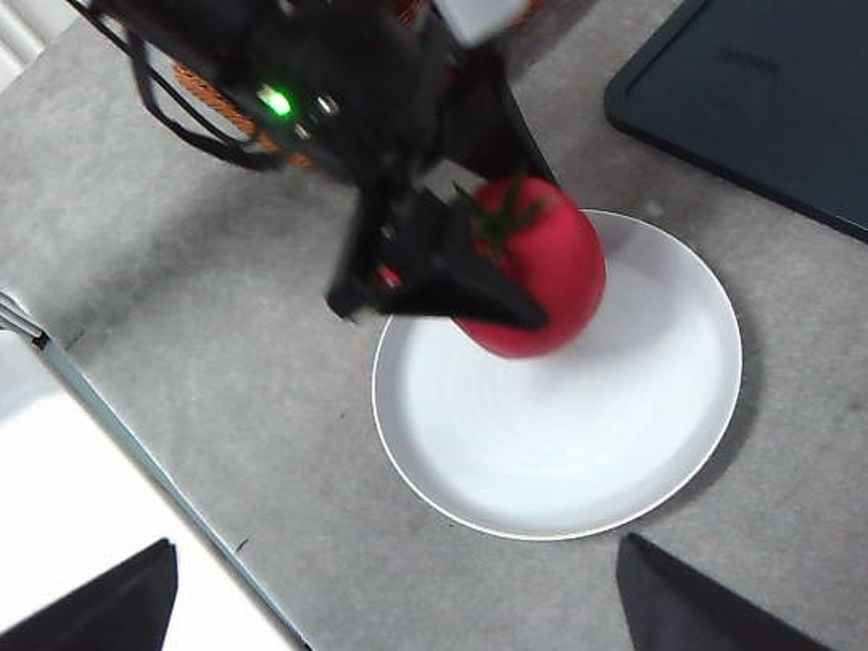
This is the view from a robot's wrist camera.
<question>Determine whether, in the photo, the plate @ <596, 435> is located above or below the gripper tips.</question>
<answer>above</answer>
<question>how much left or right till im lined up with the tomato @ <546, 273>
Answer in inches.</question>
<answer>right by 2.5 in</answer>
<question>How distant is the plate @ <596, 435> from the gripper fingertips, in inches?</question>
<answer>10.1 in</answer>
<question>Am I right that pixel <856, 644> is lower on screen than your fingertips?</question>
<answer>yes</answer>
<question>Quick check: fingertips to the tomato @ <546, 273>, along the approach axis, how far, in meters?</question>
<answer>0.206 m</answer>
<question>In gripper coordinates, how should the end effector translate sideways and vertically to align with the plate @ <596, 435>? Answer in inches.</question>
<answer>right by 3.9 in, down by 3.2 in</answer>
